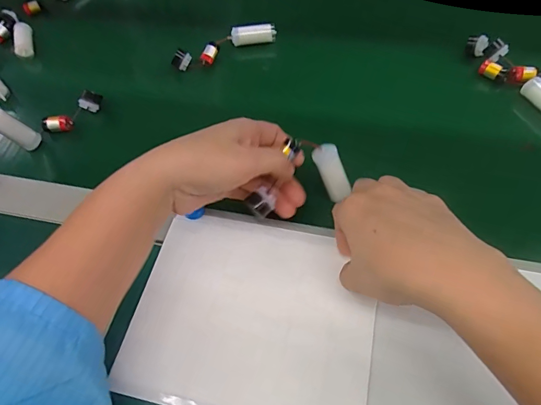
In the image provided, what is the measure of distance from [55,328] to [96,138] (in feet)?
0.92

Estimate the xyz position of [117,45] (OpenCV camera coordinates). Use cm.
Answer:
(-30.7, -31.4, 80.6)

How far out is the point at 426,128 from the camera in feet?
1.77

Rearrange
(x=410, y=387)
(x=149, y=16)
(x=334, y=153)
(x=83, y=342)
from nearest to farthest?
(x=83, y=342), (x=410, y=387), (x=334, y=153), (x=149, y=16)

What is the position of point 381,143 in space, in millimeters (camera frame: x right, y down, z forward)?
(156, -82, 563)

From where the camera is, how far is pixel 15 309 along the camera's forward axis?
22.0cm

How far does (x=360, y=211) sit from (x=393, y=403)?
0.433 ft

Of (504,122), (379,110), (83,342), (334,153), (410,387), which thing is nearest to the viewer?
(83,342)

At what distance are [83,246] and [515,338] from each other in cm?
23.5

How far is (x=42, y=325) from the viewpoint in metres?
0.22

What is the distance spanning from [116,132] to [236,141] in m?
0.23

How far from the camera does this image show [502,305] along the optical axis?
0.19 metres

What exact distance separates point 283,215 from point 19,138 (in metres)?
0.29

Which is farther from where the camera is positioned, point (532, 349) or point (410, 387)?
point (410, 387)

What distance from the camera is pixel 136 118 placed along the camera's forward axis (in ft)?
1.54

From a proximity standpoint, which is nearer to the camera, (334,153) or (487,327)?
(487,327)

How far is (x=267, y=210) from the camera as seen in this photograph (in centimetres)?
32.1

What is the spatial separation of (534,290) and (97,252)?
240mm

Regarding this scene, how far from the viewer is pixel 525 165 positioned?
0.47 metres

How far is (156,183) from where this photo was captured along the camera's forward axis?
0.26 metres

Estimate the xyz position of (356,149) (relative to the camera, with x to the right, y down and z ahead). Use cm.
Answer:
(12.1, -7.5, 57.0)

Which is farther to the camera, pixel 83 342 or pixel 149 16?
pixel 149 16

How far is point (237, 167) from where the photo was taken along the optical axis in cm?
27.8
